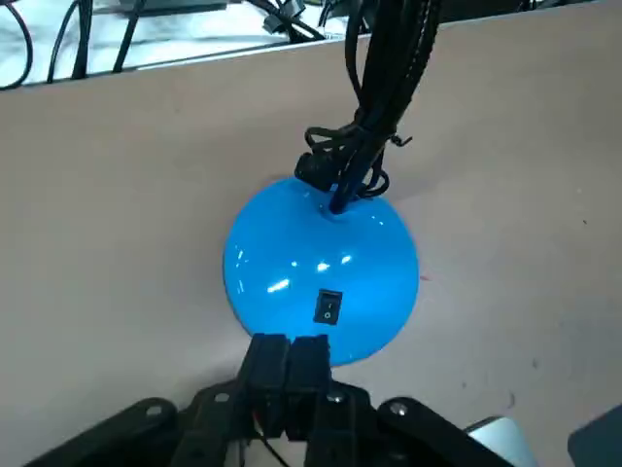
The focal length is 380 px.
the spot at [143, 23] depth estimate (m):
0.328
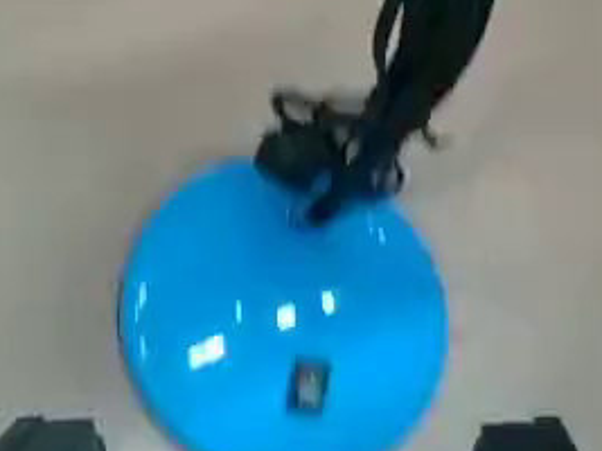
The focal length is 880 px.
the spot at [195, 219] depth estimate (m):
0.360
